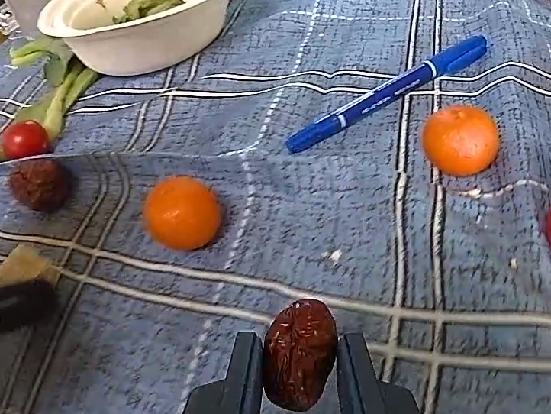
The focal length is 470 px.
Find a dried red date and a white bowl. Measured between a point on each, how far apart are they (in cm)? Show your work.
Dried red date: at (302, 336), depth ≈ 11.8 cm
White bowl: at (154, 43), depth ≈ 26.7 cm
Gap across the image ≈ 16.7 cm
Depth gap = 26.7 − 11.8 = 14.9 cm
Distance = √(gap across the image² + depth gap²) = √(16.7² + 14.9²) = 22.4 cm
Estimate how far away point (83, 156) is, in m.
0.23
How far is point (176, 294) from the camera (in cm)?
18.7
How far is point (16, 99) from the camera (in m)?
0.33
